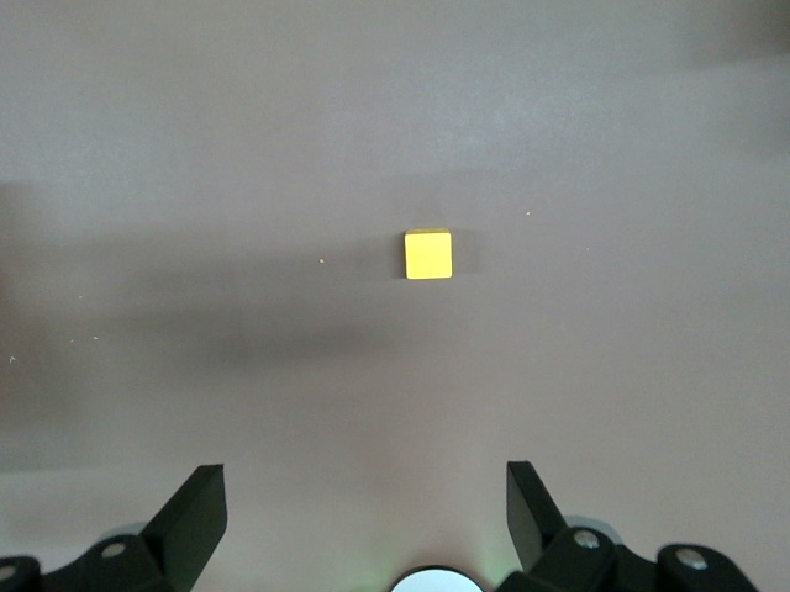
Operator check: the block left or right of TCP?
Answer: right
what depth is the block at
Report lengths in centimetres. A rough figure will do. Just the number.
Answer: 52
